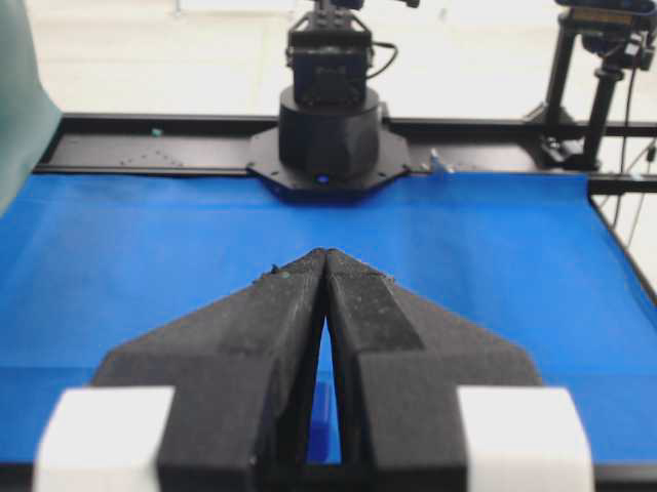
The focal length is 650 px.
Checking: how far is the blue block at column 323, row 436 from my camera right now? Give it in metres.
0.435 m

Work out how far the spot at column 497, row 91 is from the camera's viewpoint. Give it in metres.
2.102 m

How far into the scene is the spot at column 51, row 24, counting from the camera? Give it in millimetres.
3110 mm

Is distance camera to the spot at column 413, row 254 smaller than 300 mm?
no

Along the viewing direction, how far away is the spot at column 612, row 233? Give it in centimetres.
69.7 cm

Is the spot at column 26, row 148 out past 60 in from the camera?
no

